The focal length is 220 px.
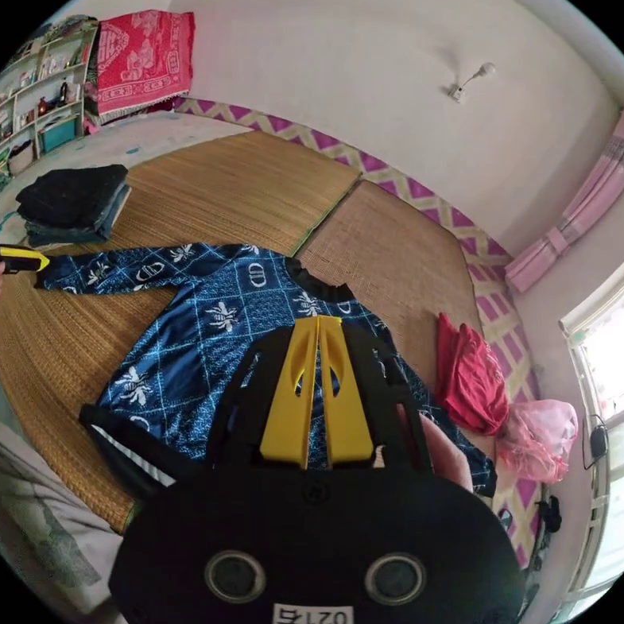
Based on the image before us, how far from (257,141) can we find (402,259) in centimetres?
126.6

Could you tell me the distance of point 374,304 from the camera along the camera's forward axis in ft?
2.300

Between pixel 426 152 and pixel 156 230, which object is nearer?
pixel 156 230

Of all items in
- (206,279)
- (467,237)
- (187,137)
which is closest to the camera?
(206,279)

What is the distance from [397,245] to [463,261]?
0.636 meters

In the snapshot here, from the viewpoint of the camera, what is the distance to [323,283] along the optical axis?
0.663 meters

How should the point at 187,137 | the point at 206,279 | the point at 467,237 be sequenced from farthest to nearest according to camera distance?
the point at 467,237 > the point at 187,137 > the point at 206,279

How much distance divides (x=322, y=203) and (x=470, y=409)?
3.284ft

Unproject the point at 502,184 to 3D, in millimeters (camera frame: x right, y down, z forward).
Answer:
(1356, -937, 1095)

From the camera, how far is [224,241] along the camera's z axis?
63.0 cm

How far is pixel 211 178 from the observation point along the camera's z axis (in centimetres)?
83.0

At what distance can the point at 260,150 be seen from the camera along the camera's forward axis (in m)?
1.180

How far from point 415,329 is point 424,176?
130.3cm

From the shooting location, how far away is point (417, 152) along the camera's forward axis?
48.42 inches

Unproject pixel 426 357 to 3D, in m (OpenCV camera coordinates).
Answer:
(0.363, 0.142, 0.644)

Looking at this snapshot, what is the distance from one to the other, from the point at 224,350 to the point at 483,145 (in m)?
1.883

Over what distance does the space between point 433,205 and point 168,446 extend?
1.936 meters

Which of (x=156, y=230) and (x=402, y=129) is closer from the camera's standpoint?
(x=156, y=230)

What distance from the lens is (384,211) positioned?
1206 mm

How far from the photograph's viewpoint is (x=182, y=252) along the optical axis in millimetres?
542

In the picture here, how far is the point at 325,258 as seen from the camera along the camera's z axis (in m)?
0.746

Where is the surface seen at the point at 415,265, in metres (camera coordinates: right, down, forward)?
(0.475, -0.216, 0.956)

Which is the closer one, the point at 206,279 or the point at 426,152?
the point at 206,279
